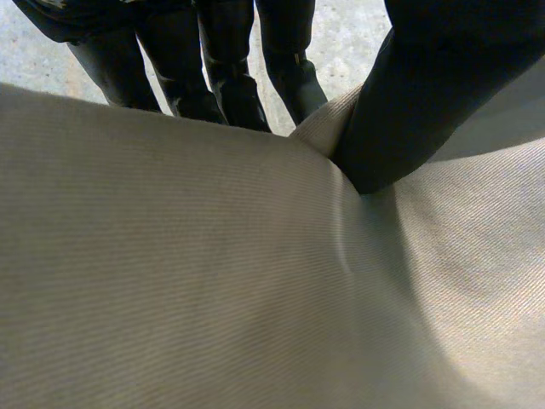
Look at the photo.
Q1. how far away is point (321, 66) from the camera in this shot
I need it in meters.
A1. 0.689

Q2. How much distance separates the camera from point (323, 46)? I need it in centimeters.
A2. 69.6

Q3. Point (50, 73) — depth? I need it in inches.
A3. 23.5

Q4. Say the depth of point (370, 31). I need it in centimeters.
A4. 73.0

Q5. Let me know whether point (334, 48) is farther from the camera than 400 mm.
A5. Yes.

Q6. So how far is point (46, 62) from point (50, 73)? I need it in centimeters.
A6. 2.4

